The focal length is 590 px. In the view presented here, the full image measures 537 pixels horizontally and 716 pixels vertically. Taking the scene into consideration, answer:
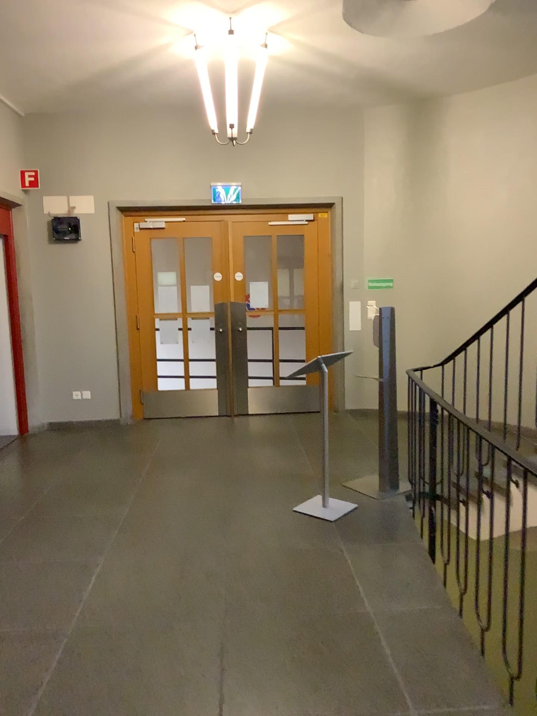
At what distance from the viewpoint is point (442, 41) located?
440 cm

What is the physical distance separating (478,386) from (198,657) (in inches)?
89.1

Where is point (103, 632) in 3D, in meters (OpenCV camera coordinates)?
(-0.73, 1.25, 2.63)

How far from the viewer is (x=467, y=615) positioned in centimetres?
264

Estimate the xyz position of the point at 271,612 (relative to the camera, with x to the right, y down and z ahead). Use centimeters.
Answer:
(2, 122, 277)

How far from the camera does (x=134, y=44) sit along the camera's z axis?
14.3ft

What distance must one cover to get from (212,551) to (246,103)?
3.13 meters

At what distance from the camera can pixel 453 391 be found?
4.00 metres

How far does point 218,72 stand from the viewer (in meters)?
4.34

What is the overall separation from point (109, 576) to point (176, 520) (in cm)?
77

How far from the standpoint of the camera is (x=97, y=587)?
3.02 m

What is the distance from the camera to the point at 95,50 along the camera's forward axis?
4.45m

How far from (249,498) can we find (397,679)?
207cm

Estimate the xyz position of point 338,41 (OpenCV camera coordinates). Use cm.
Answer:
(53, -228, 439)

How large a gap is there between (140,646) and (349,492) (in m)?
2.13

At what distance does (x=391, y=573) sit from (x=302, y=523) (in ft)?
2.69

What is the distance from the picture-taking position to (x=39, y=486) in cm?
456

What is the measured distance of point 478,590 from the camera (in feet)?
8.79
